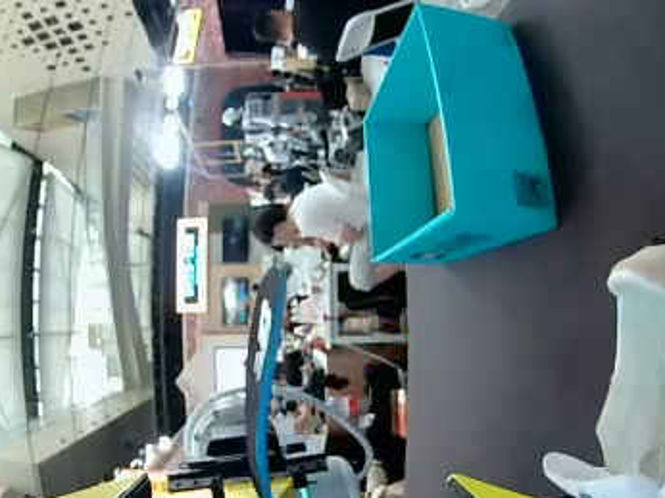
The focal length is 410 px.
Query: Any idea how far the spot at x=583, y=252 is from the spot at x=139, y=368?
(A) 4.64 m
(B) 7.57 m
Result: (B)
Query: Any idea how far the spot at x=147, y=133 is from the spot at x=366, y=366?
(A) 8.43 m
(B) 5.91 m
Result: (B)
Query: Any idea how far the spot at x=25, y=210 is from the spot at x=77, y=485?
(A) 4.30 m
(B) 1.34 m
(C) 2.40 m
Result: (A)
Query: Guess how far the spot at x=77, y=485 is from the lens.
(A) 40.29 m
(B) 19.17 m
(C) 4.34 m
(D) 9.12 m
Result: (C)
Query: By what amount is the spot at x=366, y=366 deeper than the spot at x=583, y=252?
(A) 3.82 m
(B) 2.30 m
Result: (B)
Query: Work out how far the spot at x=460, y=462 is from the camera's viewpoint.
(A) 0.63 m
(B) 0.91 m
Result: (A)
